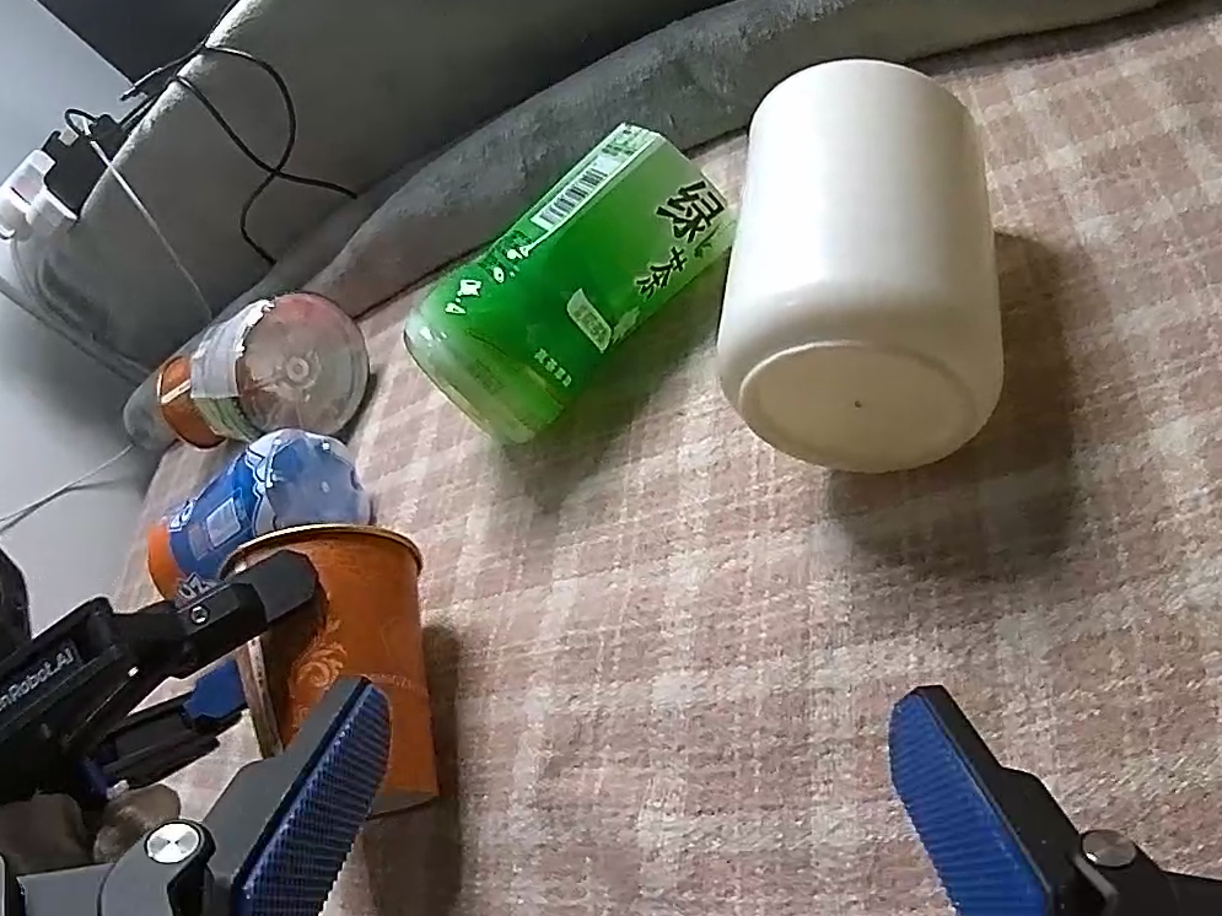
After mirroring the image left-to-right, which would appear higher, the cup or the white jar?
the white jar
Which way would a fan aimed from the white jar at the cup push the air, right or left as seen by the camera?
left
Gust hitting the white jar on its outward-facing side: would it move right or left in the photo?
left
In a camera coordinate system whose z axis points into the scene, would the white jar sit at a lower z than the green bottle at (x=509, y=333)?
yes
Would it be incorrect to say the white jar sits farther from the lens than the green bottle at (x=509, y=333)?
yes
